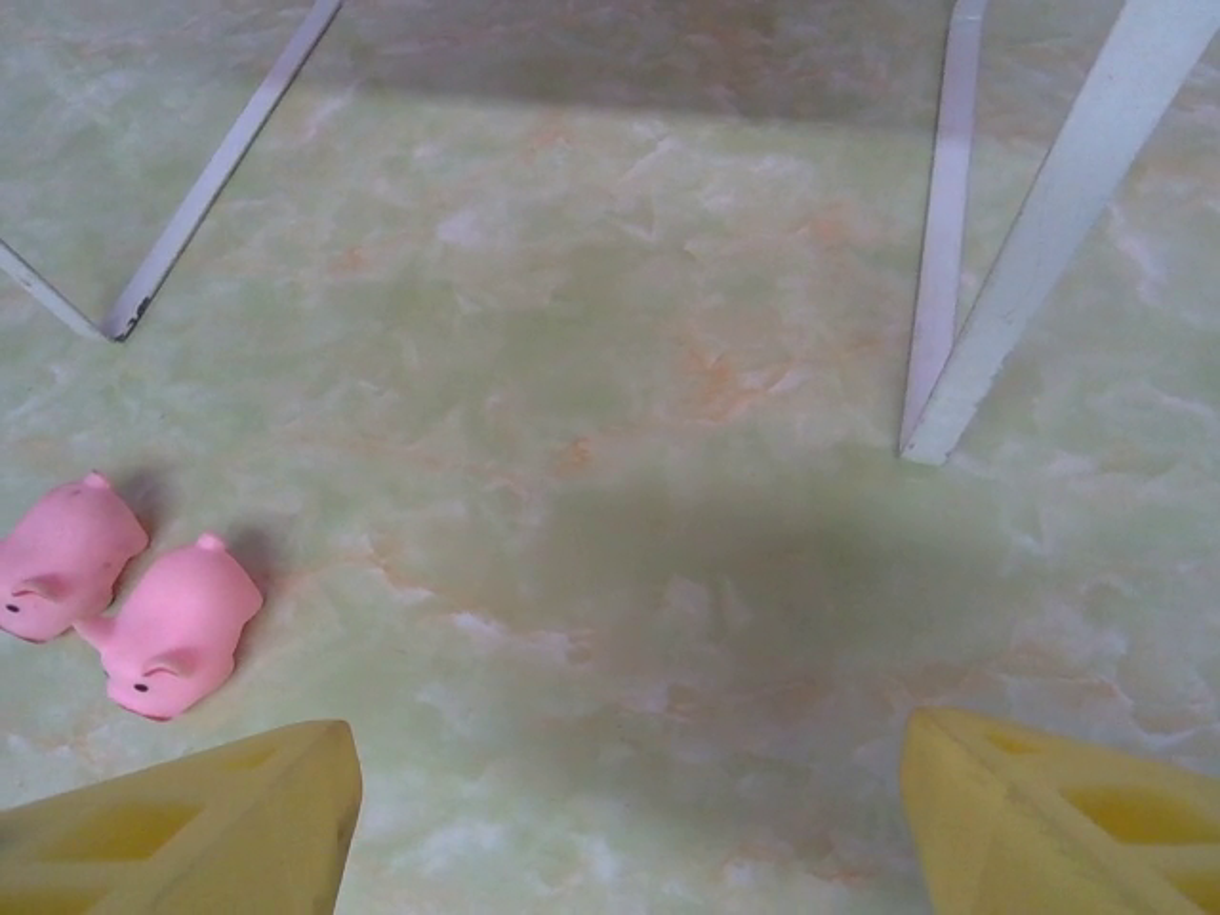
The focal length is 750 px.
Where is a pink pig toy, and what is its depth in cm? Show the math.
Position in the image: (166, 647)
Opposite edges: (138, 584), (218, 686)
Span in the image = √((218 − 138)² + (686 − 584)²) = 130 px
Physical span ≈ 3.4 cm
Distance = focal length × physical span / span in the image = 750 × 3.4 / 130 = 19.6 cm
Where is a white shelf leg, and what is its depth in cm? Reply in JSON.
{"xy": [1158, 39], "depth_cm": 9.6}
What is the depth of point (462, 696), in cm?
19.9
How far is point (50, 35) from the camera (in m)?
0.364
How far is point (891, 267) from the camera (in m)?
0.246
